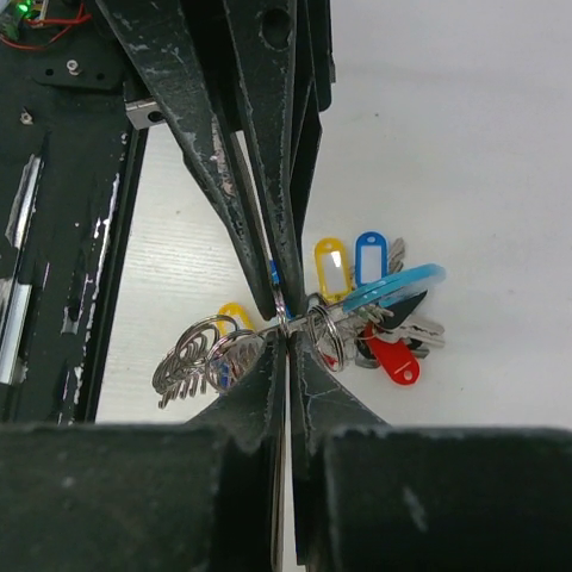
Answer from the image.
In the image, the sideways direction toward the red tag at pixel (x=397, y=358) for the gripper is right.
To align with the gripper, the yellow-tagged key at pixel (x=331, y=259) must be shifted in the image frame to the left.
